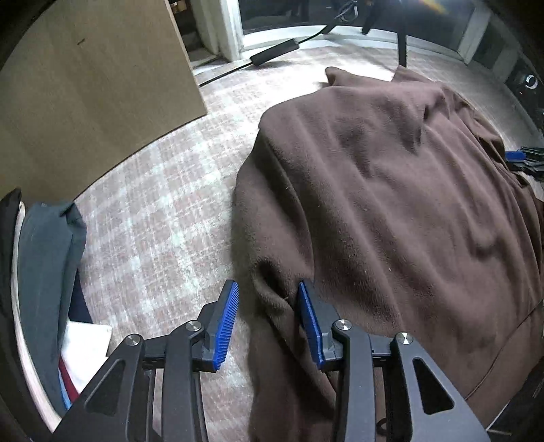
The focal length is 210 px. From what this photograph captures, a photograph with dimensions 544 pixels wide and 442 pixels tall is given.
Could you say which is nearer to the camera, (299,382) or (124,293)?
(299,382)

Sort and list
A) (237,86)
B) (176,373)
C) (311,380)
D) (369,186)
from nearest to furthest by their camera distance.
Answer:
(176,373) < (311,380) < (369,186) < (237,86)

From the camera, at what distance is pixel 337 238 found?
0.385 ft

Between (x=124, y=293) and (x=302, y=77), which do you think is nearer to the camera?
(x=124, y=293)

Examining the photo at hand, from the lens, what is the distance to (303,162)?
0.13 metres

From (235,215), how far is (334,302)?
0.10 metres

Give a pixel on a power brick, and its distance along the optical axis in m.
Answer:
(275, 53), 0.207 m

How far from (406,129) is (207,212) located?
192 mm

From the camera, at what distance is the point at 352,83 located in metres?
0.17

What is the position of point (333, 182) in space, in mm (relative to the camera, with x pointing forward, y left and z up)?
(127, -41, 30)

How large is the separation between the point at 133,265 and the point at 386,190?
214 millimetres

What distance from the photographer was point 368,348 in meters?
0.06

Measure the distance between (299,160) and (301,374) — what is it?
13.5 centimetres

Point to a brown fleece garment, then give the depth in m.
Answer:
(391, 190), 0.138 m

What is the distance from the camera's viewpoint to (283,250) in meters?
0.12

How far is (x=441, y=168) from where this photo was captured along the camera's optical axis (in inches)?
5.70

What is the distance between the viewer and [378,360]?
63 millimetres

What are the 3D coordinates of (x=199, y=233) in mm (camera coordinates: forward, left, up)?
(155, 54, -3)

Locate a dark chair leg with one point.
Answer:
[403,44]

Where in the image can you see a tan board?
(95, 88)

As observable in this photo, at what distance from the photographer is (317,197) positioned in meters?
0.12
